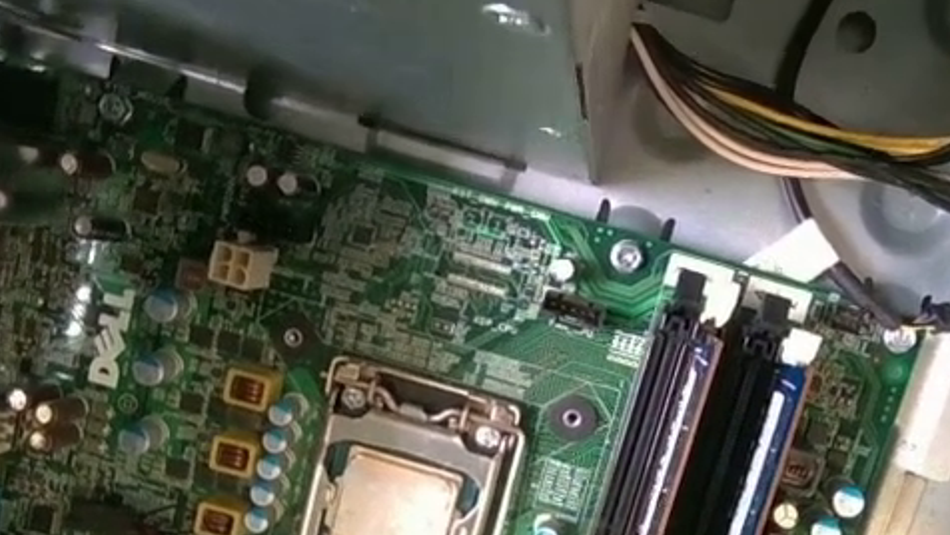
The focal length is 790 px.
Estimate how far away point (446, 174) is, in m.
0.20
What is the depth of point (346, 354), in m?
0.20
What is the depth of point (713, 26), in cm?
19.9
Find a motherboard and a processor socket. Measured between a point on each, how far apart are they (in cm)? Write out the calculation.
Motherboard: at (328, 430), depth ≈ 20.3 cm
Processor socket: at (420, 452), depth ≈ 20.2 cm
Offset across the image ≈ 2.5 cm
Depth offset = 20.3 - 20.2 = 0.1 cm
Straight-line distance = √(offset across the image² + depth offset²) = √(2.5² + 0.1²) = 2.5 cm
